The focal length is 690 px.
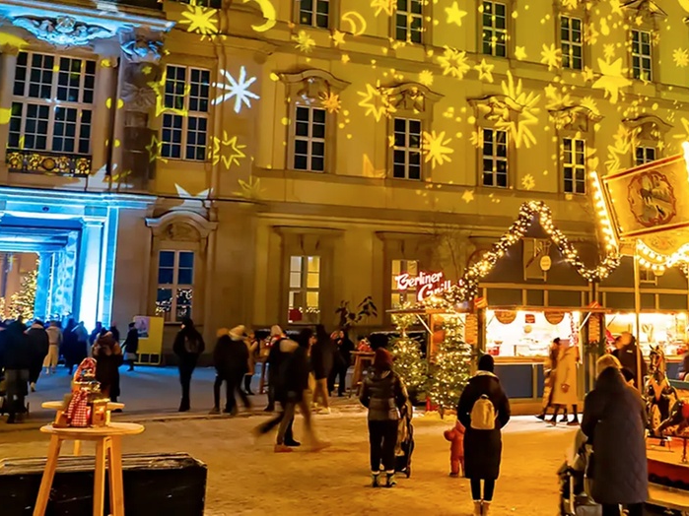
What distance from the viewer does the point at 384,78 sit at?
76.6 feet

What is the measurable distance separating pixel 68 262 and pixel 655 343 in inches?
743

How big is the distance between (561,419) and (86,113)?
1594 cm

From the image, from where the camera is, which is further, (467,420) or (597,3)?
(597,3)

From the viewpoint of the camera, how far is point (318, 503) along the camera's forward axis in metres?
6.81

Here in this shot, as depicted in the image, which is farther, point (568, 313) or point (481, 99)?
point (481, 99)

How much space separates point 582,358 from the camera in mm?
13886

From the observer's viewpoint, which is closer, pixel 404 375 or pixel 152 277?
pixel 404 375

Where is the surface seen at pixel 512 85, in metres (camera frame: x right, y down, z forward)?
(6.09, -6.28, 24.81)

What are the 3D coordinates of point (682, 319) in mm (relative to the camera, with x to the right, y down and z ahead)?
(8311, 1514, 16667)

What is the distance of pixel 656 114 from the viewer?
26.7m

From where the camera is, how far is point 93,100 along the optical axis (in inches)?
817

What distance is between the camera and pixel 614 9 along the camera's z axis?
2660 cm

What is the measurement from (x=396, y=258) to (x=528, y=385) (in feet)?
31.5

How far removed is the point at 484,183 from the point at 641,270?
8535 millimetres

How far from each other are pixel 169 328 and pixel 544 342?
11.2m

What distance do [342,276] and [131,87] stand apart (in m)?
8.58

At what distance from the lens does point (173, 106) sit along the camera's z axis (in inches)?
836

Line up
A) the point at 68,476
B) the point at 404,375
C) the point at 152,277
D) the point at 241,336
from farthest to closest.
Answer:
the point at 152,277
the point at 404,375
the point at 241,336
the point at 68,476

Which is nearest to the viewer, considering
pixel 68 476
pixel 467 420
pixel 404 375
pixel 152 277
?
pixel 68 476

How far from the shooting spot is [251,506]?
6643 mm

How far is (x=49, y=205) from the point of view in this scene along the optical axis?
65.4 ft

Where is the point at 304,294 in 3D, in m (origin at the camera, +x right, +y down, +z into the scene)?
(-1.30, 1.19, 22.20)
